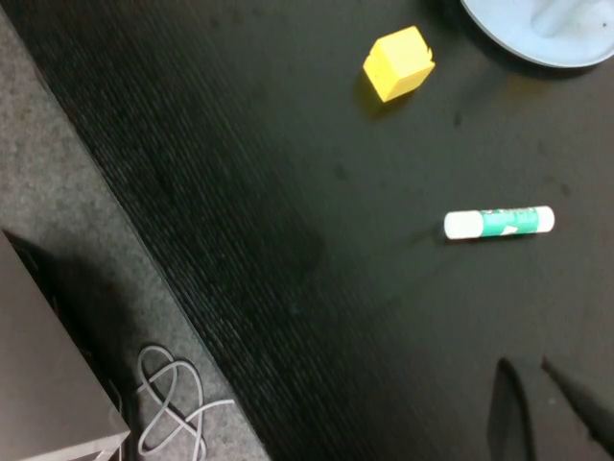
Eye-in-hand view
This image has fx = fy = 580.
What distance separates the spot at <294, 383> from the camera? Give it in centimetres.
The spot at <294, 383> is at a depth of 38.7 cm.
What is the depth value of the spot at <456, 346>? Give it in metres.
Relative to the camera, the spot at <456, 346> sits at a depth of 0.423 m.
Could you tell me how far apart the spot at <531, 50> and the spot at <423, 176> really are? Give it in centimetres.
Between the spot at <531, 50> and the spot at <423, 176>, the distance is 17.0 cm.
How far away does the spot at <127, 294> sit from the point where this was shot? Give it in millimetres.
From the lens, the spot at <127, 294> is about 1001 mm away.
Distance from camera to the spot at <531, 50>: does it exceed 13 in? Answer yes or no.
yes
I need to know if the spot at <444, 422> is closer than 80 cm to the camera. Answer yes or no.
yes
